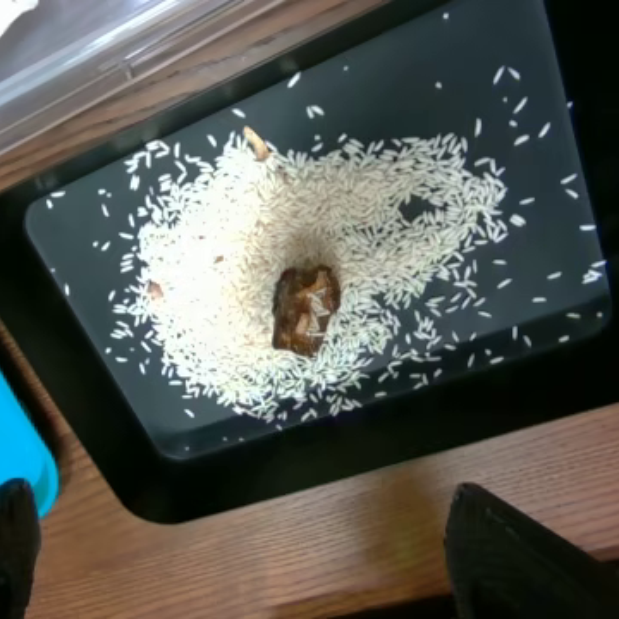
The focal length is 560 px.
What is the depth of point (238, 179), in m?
0.254
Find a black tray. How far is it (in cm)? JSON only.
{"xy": [188, 466], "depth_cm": 32.3}
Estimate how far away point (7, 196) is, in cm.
25.5
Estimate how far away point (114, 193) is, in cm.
26.4
